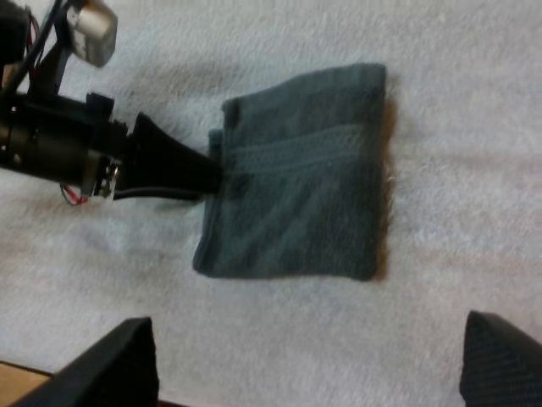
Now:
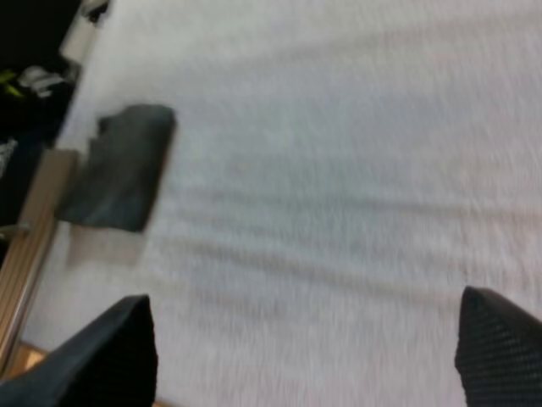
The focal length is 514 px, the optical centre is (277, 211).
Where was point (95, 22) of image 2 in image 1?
out of view
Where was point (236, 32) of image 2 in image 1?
out of view
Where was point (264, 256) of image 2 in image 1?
hidden
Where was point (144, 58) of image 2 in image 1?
out of view
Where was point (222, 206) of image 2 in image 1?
hidden
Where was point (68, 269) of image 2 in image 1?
out of view
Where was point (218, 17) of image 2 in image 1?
out of view
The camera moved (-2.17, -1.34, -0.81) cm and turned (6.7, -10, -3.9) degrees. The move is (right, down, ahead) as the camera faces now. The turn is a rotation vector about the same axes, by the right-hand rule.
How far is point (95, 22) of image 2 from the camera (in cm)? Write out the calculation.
Match in image 1: out of view, so can't triangulate
Depth ≈ 90.2 cm
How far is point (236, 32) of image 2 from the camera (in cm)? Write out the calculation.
Match in image 1: out of view, so can't triangulate
Depth ≈ 63.3 cm
